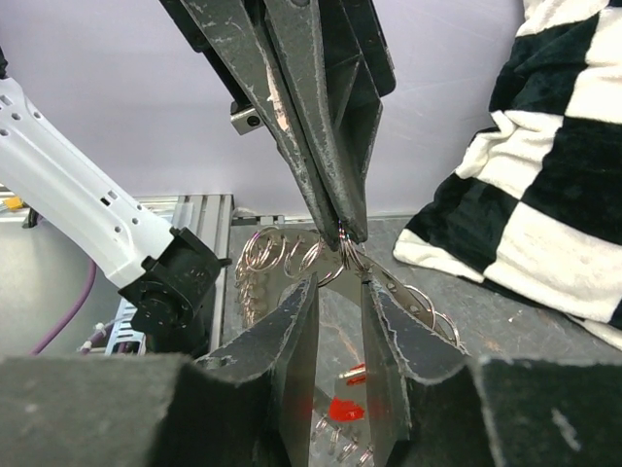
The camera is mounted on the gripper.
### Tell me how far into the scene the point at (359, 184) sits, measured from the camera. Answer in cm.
15.5 cm from the camera.

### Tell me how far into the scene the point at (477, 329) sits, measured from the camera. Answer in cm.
53.0 cm from the camera.

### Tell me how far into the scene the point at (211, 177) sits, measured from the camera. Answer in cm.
72.8 cm from the camera.

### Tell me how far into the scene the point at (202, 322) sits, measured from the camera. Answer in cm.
49.5 cm from the camera.

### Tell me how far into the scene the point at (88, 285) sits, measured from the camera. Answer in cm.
57.5 cm from the camera.

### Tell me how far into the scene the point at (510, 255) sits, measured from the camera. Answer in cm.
55.2 cm from the camera.

